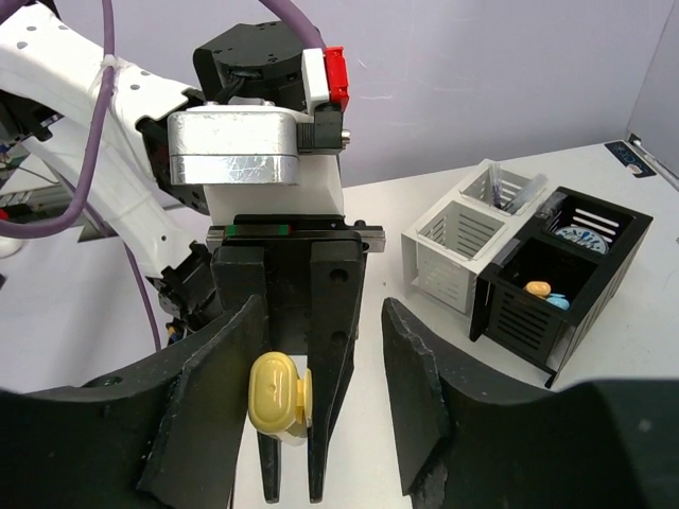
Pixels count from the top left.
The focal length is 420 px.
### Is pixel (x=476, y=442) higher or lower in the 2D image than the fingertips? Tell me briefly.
In the 2D image, pixel (x=476, y=442) appears lower than the fingertips.

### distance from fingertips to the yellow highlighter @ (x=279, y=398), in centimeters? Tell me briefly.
My estimate: 4.1 cm.

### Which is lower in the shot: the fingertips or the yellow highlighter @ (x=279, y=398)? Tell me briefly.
In the shot, the yellow highlighter @ (x=279, y=398) appears lower than the fingertips.

